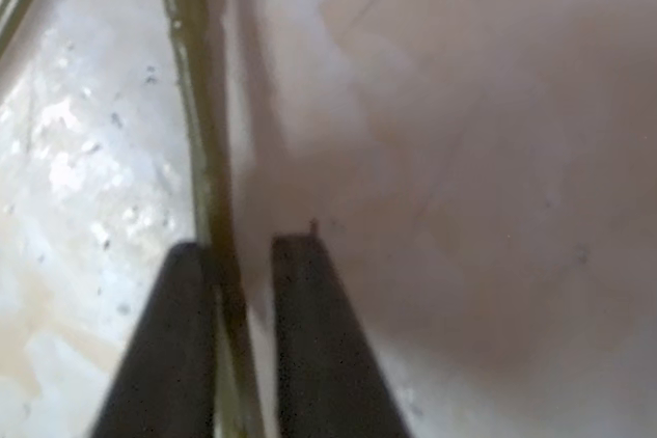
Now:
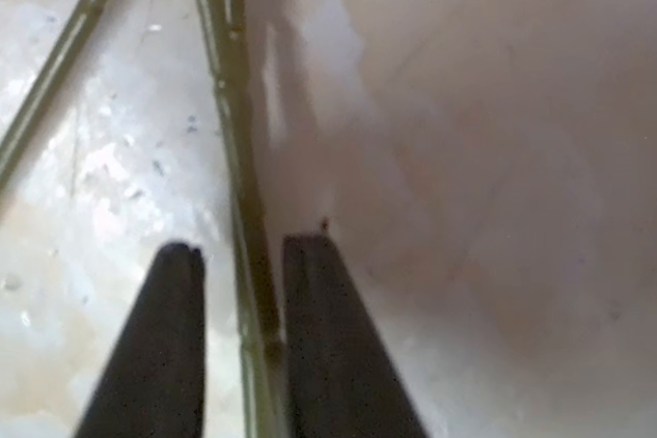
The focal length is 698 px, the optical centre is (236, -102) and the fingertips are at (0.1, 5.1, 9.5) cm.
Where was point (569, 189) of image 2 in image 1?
[534, 132]
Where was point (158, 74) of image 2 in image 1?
[115, 23]
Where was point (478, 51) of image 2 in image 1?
out of view
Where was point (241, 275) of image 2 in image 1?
[200, 230]
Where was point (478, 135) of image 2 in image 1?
[443, 80]
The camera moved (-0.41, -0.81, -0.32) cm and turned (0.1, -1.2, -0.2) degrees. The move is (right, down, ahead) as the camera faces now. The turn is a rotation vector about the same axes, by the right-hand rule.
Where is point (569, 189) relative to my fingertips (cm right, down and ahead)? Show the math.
Same point in image 1: (534, 132)
Lens distortion: small
With the camera's turn undone = (534, 132) rotated by (-0.1, 1.2, 0.2) degrees = (551, 137)
Shift in y = 137 − 189 = -52 px
Pixels from centre = 137 − (-102) = 239 px
Depth = (focal length × move down − pixels from centre × move ahead) ÷ shift = (698 × (-0.81) − 239 × (-0.32)) ÷ (-52) = (-565.38 − (-76.48)) ÷ (-52) = -488.9 ÷ (-52) = 9.4 cm
Right of the camera ≈ 4.5 cm
Down from the camera ≈ 3.6 cm
From the fingertips = (right, down, depth) − fingertips = (4.5, 3.6, 9.4) − (0.1, 5.1, 9.5) = (4.4, -1.5, -0.1) cm
Between the fingers? maybe
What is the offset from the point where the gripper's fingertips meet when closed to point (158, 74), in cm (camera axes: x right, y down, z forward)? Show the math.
Same point in image 1: (115, 23)
Lens distortion: small
With the camera's turn undone = (115, 23) rotated by (-0.1, 1.2, 0.2) degrees = (130, 23)
Shift in y = 23 − 74 = -51 px
Pixels from centre = 23 − (-102) = 125 px
Depth = (focal length × move down − pixels from centre × move ahead) ÷ shift = (698 × (-0.81) − 125 × (-0.32)) ÷ (-51) = (-565.38 − (-40)) ÷ (-51) = -525.38 ÷ (-51) = 10.3 cm
Right of the camera ≈ -1.2 cm
Down from the camera ≈ 2.4 cm
From the fingertips = (right, down, depth) − fingertips = (-1.2, 2.4, 10.3) − (0.1, 5.1, 9.5) = (-1.3, -2.7, 0.8) cm
Between the fingers? no
